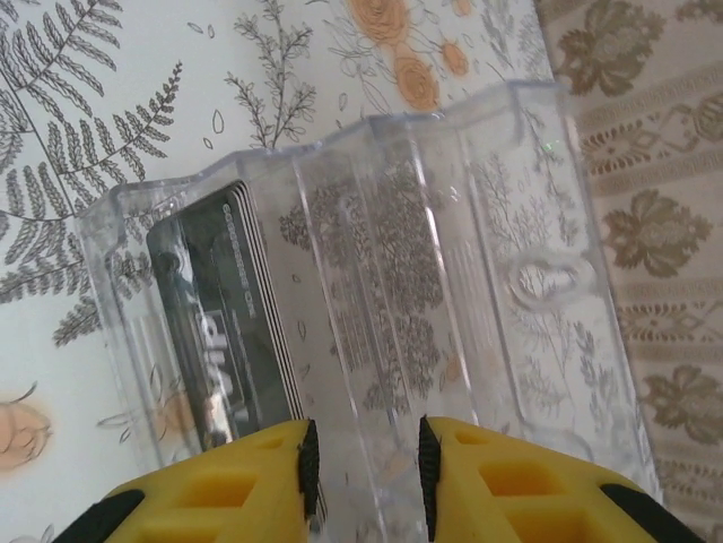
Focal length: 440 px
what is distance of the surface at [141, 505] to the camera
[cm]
6.1

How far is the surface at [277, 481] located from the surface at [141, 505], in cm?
1.9

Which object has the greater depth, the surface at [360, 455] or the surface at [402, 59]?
surface at [402, 59]

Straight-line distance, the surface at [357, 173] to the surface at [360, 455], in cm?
11.9

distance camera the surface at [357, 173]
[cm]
19.4

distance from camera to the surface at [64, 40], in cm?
13.1

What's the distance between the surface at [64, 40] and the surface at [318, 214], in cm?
9.8

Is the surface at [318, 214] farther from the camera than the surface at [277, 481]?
yes

